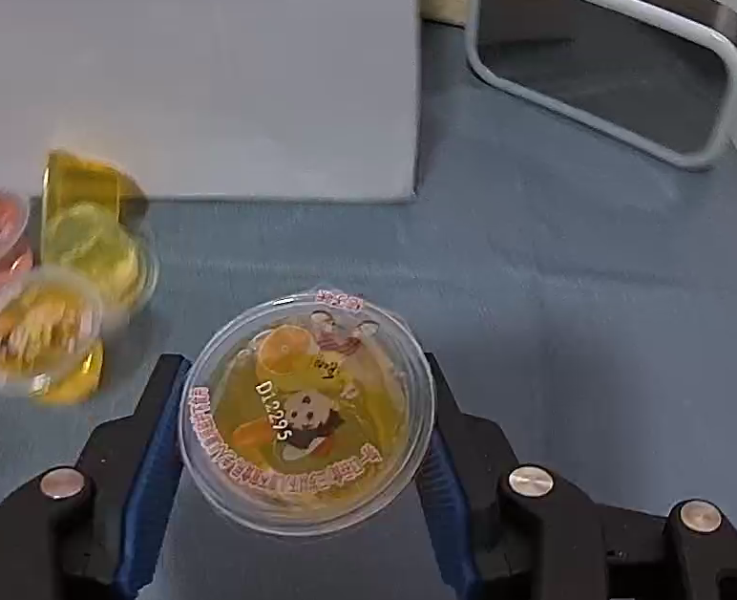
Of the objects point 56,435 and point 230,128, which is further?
point 230,128

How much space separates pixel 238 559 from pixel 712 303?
0.188m

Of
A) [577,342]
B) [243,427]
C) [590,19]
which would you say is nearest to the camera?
[243,427]

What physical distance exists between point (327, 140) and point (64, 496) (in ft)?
0.540

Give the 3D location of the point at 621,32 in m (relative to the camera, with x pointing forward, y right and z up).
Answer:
(0.218, 0.113, 0.110)

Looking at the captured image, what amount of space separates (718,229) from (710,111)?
51 mm

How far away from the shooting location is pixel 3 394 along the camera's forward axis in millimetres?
178

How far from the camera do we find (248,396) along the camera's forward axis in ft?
0.342

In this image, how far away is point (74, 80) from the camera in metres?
0.185

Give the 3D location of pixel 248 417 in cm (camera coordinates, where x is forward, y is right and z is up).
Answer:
(10.2, -2.1, -2.1)

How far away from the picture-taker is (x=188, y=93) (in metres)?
0.191

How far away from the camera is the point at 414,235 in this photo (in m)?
0.222

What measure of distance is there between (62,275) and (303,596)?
12.4 cm

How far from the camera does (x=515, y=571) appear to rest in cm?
7.2

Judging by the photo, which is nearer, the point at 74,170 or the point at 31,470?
the point at 31,470

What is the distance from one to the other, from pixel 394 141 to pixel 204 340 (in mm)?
98

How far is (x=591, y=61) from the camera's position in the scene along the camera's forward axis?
9.37 inches

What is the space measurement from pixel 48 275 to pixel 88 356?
0.119 feet

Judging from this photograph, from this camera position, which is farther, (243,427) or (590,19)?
(590,19)

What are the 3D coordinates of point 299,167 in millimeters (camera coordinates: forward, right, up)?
(220, -26, 51)

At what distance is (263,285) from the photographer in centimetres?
20.9

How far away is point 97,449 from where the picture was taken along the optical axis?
0.086 metres

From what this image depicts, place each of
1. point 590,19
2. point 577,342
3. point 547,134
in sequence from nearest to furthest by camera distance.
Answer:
point 577,342, point 590,19, point 547,134
